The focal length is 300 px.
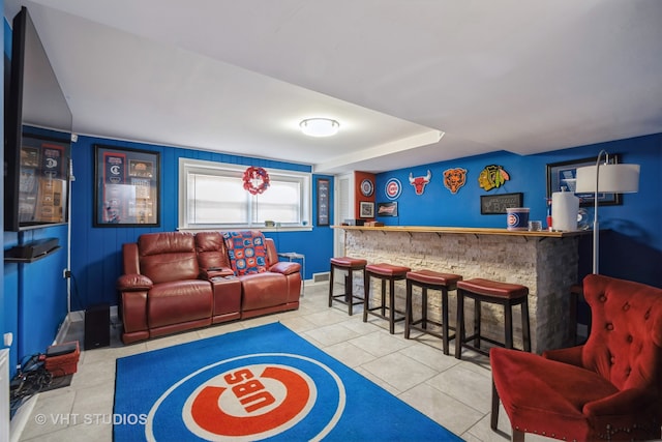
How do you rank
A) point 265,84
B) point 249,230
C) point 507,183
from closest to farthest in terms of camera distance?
point 265,84, point 507,183, point 249,230

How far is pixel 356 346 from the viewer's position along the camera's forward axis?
9.90 feet

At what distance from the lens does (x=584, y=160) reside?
3.25 m

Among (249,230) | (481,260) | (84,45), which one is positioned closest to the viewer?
(84,45)

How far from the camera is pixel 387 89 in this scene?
78.8 inches

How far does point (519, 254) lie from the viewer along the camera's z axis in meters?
2.79

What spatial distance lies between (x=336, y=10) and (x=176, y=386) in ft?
8.69

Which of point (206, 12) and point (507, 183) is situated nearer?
point (206, 12)

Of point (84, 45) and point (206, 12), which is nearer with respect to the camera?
point (206, 12)

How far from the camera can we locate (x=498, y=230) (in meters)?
2.69

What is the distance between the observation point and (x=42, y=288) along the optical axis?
8.16 ft

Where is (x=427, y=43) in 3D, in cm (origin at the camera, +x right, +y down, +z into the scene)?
(47, -87, 149)

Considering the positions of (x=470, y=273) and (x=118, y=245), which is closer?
(x=470, y=273)

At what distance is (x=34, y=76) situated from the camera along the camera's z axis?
5.33 feet

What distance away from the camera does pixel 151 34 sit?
142cm

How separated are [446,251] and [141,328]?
3401 mm

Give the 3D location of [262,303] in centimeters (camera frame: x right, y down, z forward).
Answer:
(-89, 107, 390)

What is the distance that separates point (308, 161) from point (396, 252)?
2.50 m

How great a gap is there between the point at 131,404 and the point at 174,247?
91.2 inches

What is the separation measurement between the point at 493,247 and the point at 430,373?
138cm

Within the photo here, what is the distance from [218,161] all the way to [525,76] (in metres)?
4.19

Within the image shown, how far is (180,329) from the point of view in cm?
336

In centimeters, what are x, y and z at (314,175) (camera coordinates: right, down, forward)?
(-31, -89, 589)
